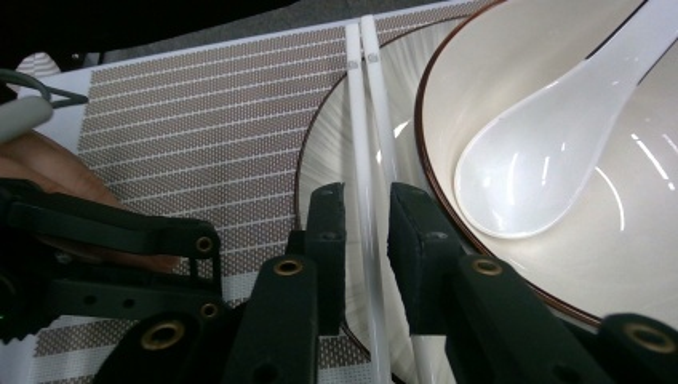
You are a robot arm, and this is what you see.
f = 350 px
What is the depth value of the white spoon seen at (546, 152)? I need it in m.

0.128 metres

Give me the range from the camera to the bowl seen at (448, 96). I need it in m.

0.122 metres

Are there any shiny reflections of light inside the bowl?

Yes, bright streaks of reflected light show on its glossy inner surface.

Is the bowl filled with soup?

No, there's no soup in it.

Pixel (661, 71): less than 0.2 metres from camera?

Yep

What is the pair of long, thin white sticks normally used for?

Picking up food to eat

